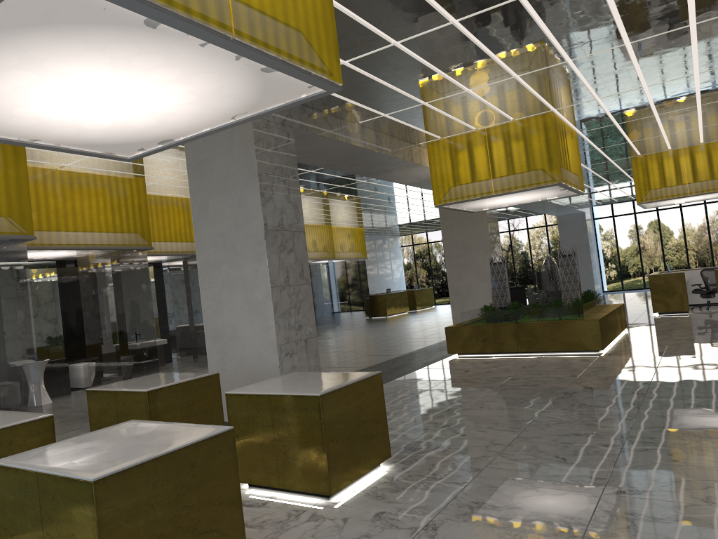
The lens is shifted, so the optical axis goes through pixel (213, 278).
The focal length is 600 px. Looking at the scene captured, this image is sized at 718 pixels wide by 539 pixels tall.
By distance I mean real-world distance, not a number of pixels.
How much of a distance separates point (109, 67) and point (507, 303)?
633 inches

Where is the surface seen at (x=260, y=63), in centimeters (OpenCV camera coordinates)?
(39, -176, 489)

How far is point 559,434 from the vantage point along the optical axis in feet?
26.0

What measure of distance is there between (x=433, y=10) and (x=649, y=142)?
1600 centimetres

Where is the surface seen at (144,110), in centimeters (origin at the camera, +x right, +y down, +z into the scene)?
(-67, -164, 583)

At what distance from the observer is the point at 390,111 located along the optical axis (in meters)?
13.0

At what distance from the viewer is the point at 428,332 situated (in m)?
24.8

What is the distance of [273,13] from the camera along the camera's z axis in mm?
4926

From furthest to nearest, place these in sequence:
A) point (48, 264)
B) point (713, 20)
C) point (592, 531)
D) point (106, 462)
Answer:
point (48, 264) > point (713, 20) > point (592, 531) > point (106, 462)

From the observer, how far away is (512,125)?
49.1ft

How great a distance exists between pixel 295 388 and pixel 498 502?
2.28 m

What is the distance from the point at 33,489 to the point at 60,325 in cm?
1297

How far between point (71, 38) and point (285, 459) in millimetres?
4710

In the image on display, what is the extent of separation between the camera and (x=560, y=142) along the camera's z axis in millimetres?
14758

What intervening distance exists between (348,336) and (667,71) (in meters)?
16.6

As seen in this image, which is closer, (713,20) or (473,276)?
(713,20)

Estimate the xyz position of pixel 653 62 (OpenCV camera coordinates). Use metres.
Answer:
(8.46, -4.15, 11.48)

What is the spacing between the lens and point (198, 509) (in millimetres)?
4684

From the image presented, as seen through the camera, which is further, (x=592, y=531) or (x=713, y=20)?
(x=713, y=20)

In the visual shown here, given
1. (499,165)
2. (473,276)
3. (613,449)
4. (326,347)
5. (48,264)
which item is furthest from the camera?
(326,347)

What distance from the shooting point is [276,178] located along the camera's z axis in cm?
1081

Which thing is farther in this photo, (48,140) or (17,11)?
(48,140)

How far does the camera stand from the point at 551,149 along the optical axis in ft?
47.3
